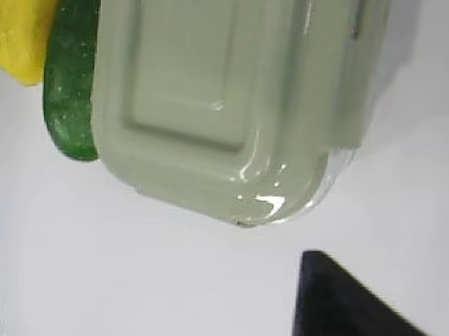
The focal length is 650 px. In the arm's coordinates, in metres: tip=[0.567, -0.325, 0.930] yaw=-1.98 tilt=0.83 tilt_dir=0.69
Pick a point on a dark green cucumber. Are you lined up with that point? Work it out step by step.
Dark green cucumber: pixel (76, 39)
Where the gripper would land if lowered straight down: (430, 204)
Error right in the picture ≈ -0.139 m
Error up in the picture ≈ 0.064 m
Picture right, in the arm's axes = (cos(yaw), sin(yaw)) = (cos(-1.98), sin(-1.98)) = (-0.398, -0.917)
Picture up, in the arm's axes = (-sin(yaw), cos(yaw)) = (0.917, -0.398)
Move = error right × picture right + error up × picture up = -0.139 × (-0.398, -0.917) + 0.064 × (0.917, -0.398) = (0.114, 0.102) m
New position = tip + move = (0.567, -0.325) + (0.114, 0.102) = (0.681, -0.223) m
Distance to move = √(0.114² + 0.102²) = 0.153 m
Lined up (within 0.02 m)? 0.153 ≥ 0.02, so no
